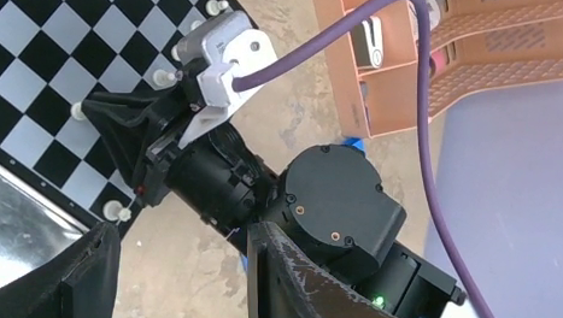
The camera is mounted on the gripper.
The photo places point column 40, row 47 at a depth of 39.8 cm.
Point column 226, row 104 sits 26.2 cm from the camera.
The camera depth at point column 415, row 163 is 83.4 cm.
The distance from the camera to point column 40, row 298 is 8.4 cm.
